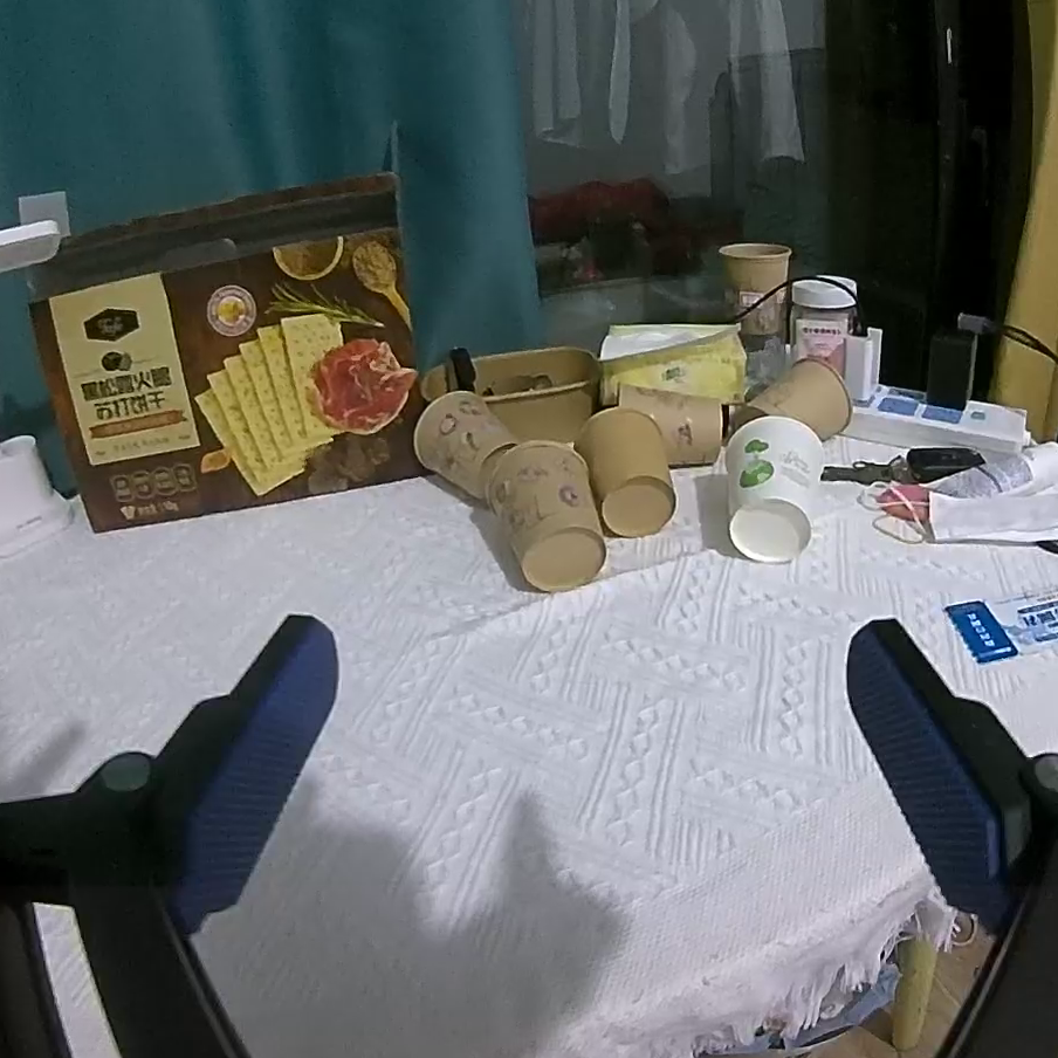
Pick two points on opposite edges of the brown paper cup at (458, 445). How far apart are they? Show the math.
Real span: about 6.9 cm
Endpoints: (442, 475), (484, 402)
Span in pixels = sqrt((484 - 442)^2 + (475 - 402)^2) = 84 px
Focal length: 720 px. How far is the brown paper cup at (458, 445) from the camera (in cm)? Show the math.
Depth = focal length * real span / span in pixels = 720 * 6.9 / 84 = 59.1 cm
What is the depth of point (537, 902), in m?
0.250
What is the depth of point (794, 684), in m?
0.360
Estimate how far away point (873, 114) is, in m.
1.142
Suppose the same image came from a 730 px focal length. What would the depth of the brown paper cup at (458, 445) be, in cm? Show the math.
Depth = focal length * real span / span in pixels = 730 * 6.9 / 84 = 60.0 cm
